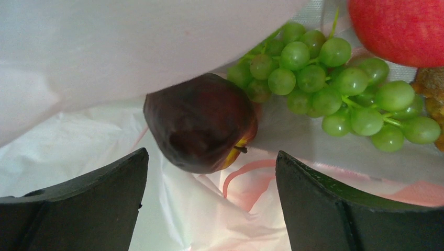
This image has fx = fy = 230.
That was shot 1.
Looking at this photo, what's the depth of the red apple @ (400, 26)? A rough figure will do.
It's about 4 inches away.
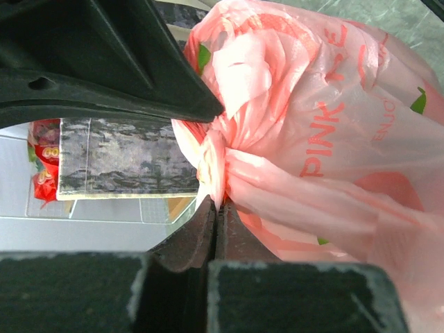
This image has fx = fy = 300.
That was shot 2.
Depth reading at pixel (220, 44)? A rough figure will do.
Somewhere near 6 inches.
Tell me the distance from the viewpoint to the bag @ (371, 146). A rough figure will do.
Somewhere near 7 inches.
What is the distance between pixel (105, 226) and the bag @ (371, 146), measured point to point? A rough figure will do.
Looks like 27 inches.
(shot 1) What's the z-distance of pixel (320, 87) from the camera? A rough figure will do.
Roughly 6 inches.
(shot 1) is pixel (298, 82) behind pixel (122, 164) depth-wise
Yep
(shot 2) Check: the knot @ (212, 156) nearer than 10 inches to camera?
Yep
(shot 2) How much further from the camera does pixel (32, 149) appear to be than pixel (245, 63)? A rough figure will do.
Roughly 18 inches.
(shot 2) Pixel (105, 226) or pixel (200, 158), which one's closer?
Pixel (200, 158) is closest.
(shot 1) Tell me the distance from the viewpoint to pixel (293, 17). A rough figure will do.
Its depth is about 7 inches.
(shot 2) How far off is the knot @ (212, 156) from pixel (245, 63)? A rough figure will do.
About 2 inches, straight-line.
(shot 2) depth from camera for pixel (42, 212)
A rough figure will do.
Maybe 25 inches.
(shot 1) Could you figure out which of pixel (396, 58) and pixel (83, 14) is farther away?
Pixel (83, 14) is further.
